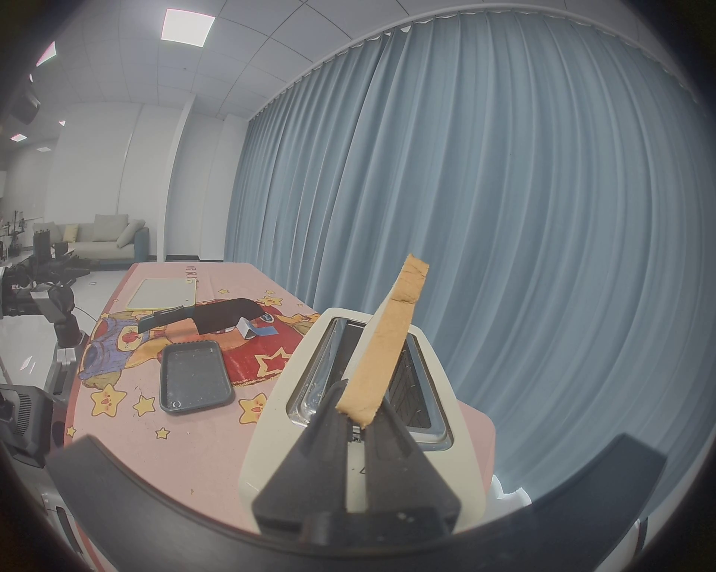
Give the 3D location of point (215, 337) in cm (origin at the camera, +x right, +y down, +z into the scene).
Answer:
(-30.1, 10.9, 34.4)

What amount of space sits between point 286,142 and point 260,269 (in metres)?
1.403

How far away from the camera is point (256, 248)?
2122mm

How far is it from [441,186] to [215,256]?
12.822 feet

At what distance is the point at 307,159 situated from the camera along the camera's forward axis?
1.436 m

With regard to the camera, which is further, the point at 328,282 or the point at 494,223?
the point at 328,282

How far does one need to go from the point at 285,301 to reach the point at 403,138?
1070 millimetres

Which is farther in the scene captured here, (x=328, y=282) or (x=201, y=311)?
(x=328, y=282)

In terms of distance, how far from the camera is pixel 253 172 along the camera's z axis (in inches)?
88.83

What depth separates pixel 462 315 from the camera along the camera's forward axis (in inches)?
30.52

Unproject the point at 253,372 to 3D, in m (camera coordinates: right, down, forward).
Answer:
(-0.180, 0.150, 0.292)

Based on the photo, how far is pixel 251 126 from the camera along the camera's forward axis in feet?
8.327

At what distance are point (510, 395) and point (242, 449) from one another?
3.168 ft

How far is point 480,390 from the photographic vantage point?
722 millimetres

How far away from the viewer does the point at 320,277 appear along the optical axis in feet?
4.155

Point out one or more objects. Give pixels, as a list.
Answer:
- pale sofa [104,236]
- panel light [186,27]

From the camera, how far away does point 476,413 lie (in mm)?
293

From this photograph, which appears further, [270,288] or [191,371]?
[270,288]
